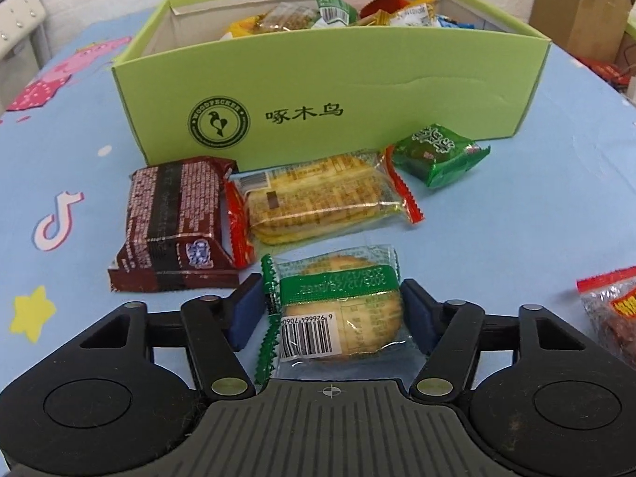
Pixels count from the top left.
Leave the rightmost of the two items and take the other. Which one gets taken, the brown packet near (174, 218) or the yellow cracker packet near (320, 201)?
=> the brown packet
To stack the green-banded biscuit packet near (338, 308) on top of the brown packet near (174, 218), which way across the picture must the green-banded biscuit packet near (338, 308) be moved, right or left?
=> left
If a scanner read this picture from top to bottom, which of the brown packet near (174, 218) or the green-banded biscuit packet near (338, 308) would get scanned first?
=> the brown packet
If the image is covered over from the top downward, is the green-banded biscuit packet near (338, 308) hidden before the small green packet near (441, 151)?
=> no
